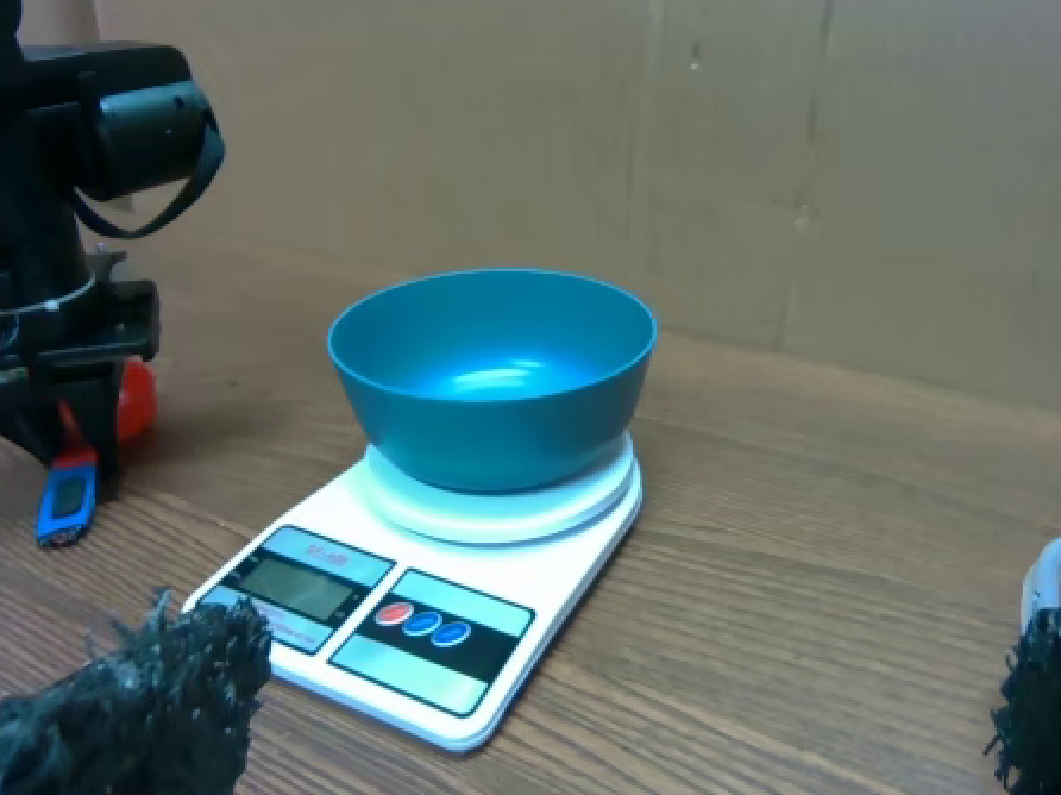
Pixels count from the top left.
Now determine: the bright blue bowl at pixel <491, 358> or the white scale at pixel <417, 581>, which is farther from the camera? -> The bright blue bowl
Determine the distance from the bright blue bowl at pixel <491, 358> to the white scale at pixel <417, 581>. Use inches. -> 6.6in
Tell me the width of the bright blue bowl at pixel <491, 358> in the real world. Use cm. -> 13.5cm
